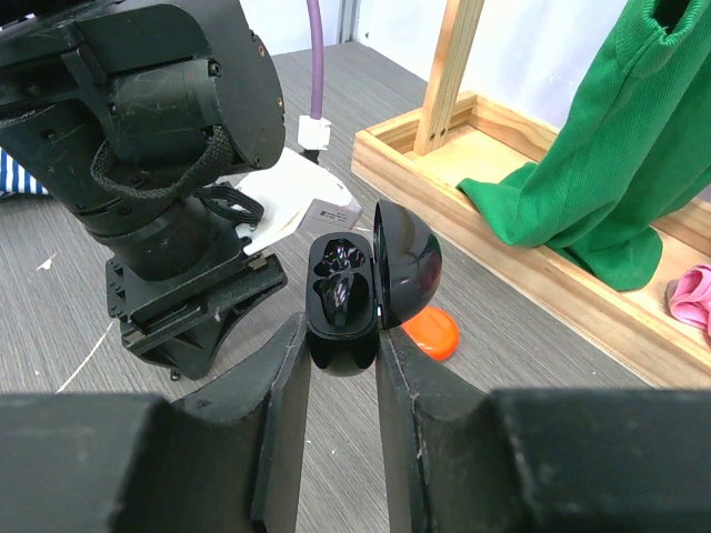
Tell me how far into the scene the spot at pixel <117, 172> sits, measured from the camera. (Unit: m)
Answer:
0.182 metres
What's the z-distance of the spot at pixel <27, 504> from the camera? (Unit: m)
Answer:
0.029 metres
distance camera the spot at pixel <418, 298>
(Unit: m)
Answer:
0.112 metres
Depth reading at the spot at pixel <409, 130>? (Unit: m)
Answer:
0.532 metres
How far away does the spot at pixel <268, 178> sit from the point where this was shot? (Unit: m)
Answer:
0.259 metres
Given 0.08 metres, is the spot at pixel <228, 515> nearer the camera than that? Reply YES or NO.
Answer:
YES
